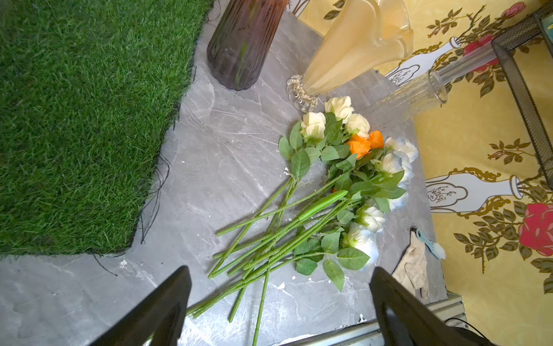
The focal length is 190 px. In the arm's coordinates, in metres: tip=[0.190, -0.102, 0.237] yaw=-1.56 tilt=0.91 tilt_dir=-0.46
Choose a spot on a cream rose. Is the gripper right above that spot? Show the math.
Cream rose: pixel (314, 123)
Going straight down, the gripper lands at: (199, 248)
Gap right in the image ≈ 0.196 m
Gap up in the image ≈ 0.229 m
Image right, in the arm's axes = (cos(yaw), sin(yaw)) = (cos(-1.56), sin(-1.56)) = (0.011, -1.000)
Image up, in the arm's axes = (-sin(yaw), cos(yaw)) = (1.000, 0.011)
Move = gap right × image right + gap up × image up = 0.196 × (0.011, -1.000) + 0.229 × (1.000, 0.011) = (0.231, -0.193) m
New position = tip + move = (0.190, -0.102) + (0.231, -0.193) = (0.421, -0.295) m
Distance to move = √(0.231² + (-0.193)²) = 0.301 m
Lined up (within 0.02 m)? 0.301 ≥ 0.02, so no
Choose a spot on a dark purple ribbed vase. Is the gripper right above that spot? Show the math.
Dark purple ribbed vase: pixel (240, 41)
Going straight down, the gripper lands at: (199, 248)
Gap right in the image ≈ 0.013 m
Gap up in the image ≈ 0.285 m
Image right, in the arm's axes = (cos(yaw), sin(yaw)) = (cos(-1.56), sin(-1.56)) = (0.011, -1.000)
Image up, in the arm's axes = (-sin(yaw), cos(yaw)) = (1.000, 0.011)
Move = gap right × image right + gap up × image up = 0.013 × (0.011, -1.000) + 0.285 × (1.000, 0.011) = (0.285, -0.010) m
New position = tip + move = (0.190, -0.102) + (0.285, -0.010) = (0.475, -0.112) m
Distance to move = √(0.285² + (-0.010)²) = 0.285 m
Lined up (within 0.02 m)? 0.285 ≥ 0.02, so no
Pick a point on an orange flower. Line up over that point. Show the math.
Orange flower: pixel (360, 144)
Going straight down, the gripper lands at: (199, 248)
Gap right in the image ≈ 0.336 m
Gap up in the image ≈ 0.211 m
Image right, in the arm's axes = (cos(yaw), sin(yaw)) = (cos(-1.56), sin(-1.56)) = (0.011, -1.000)
Image up, in the arm's axes = (-sin(yaw), cos(yaw)) = (1.000, 0.011)
Move = gap right × image right + gap up × image up = 0.336 × (0.011, -1.000) + 0.211 × (1.000, 0.011) = (0.215, -0.334) m
New position = tip + move = (0.190, -0.102) + (0.215, -0.334) = (0.405, -0.436) m
Distance to move = √(0.215² + (-0.334)²) = 0.397 m
Already lined up (within 0.02 m)? 0.397 ≥ 0.02, so no
